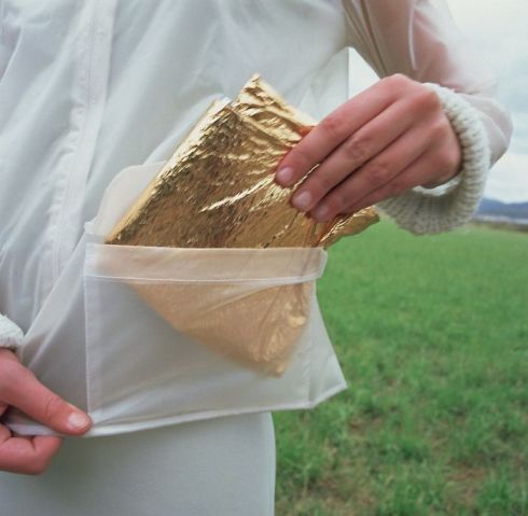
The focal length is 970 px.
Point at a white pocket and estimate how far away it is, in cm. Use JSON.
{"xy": [198, 331], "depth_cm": 65.0}
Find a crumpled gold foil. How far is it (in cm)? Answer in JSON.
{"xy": [233, 218], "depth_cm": 63.4}
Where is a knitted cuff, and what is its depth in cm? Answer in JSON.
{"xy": [462, 184], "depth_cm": 68.3}
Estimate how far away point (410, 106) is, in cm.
60.4
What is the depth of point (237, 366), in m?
0.675
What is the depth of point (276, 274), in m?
0.665
